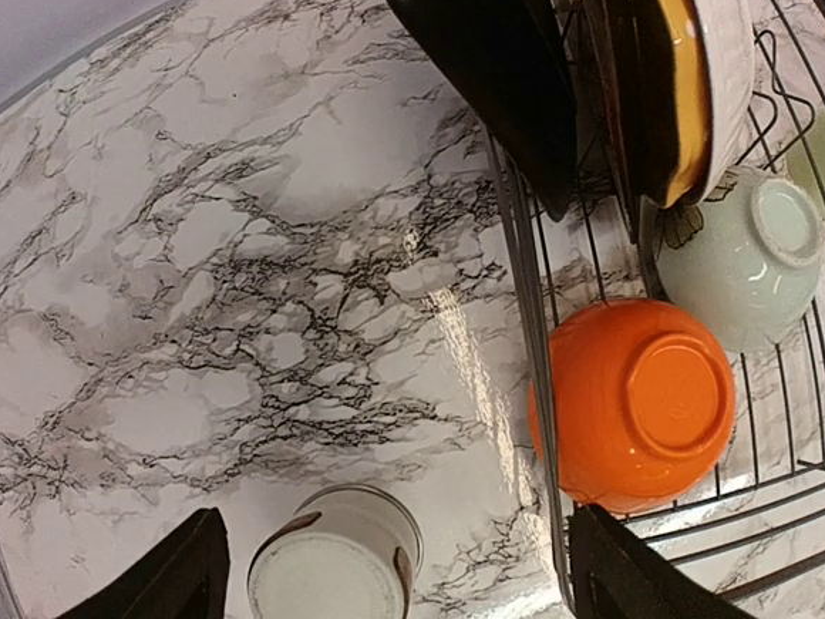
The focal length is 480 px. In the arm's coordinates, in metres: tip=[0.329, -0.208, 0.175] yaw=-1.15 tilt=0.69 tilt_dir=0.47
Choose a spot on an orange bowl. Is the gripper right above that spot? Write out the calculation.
Orange bowl: at (645, 383)
Where the gripper would land: (414, 466)
Error right in the picture ≈ 0.103 m
Error up in the picture ≈ 0.035 m
Picture right, in the arm's axes = (cos(yaw), sin(yaw)) = (cos(-1.15), sin(-1.15)) = (0.408, -0.913)
Picture up, in the arm's axes = (-sin(yaw), cos(yaw)) = (0.913, 0.408)
Move = error right × picture right + error up × picture up = 0.103 × (0.408, -0.913) + 0.035 × (0.913, 0.408) = (0.074, -0.080) m
Goal = tip + move = (0.329, -0.208) + (0.074, -0.080) = (0.403, -0.288) m
Distance to move = √(0.074² + (-0.080)²) = 0.109 m
Lined up (within 0.02 m)? 0.109 ≥ 0.02, so no
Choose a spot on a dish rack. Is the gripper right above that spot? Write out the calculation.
Dish rack: at (774, 484)
Where the gripper would land: (414, 466)
Error right in the picture ≈ 0.239 m
Error up in the picture ≈ -0.040 m
Picture right, in the arm's axes = (cos(yaw), sin(yaw)) = (cos(-1.15), sin(-1.15)) = (0.408, -0.913)
Picture up, in the arm's axes = (-sin(yaw), cos(yaw)) = (0.913, 0.408)
Move = error right × picture right + error up × picture up = 0.239 × (0.408, -0.913) + (-0.040) × (0.913, 0.408) = (0.061, -0.235) m
Goal = tip + move = (0.329, -0.208) + (0.061, -0.235) = (0.390, -0.443) m
Distance to move = √(0.061² + (-0.235)²) = 0.243 m
Lined up (within 0.02 m)? 0.243 ≥ 0.02, so no
